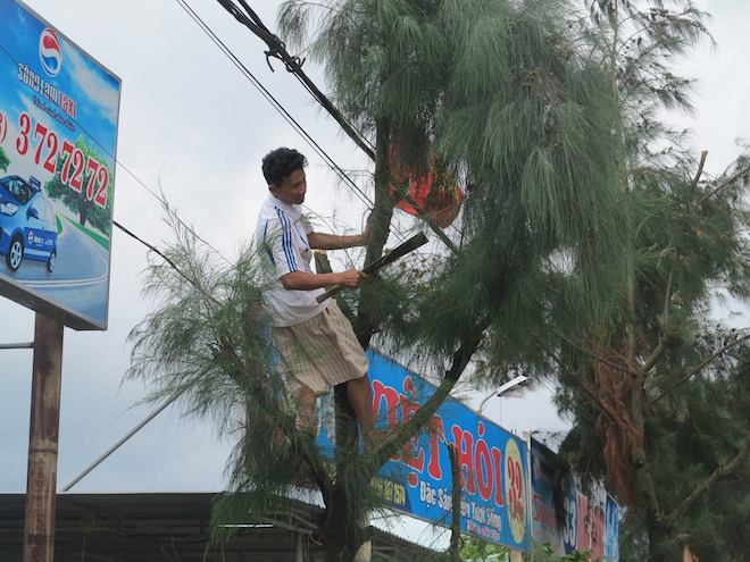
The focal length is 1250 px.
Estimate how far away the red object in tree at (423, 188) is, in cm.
460.5
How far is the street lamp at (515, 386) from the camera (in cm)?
975.0
